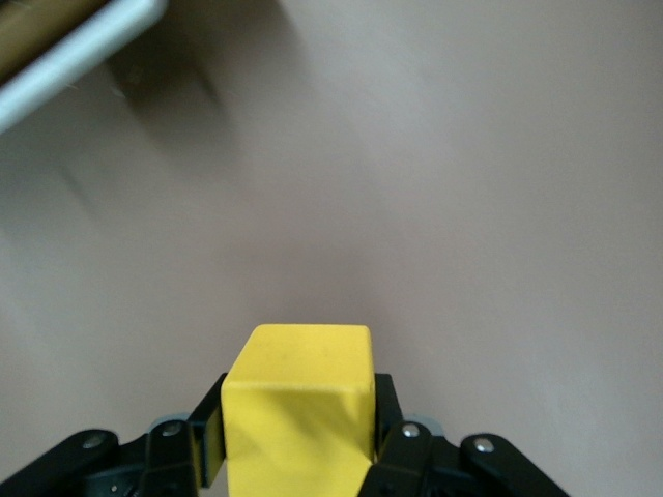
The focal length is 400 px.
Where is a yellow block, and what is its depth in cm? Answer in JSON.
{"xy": [297, 390], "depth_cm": 12.5}
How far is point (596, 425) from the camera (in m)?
0.384
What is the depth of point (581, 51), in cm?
33.7
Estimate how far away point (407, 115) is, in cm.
35.7
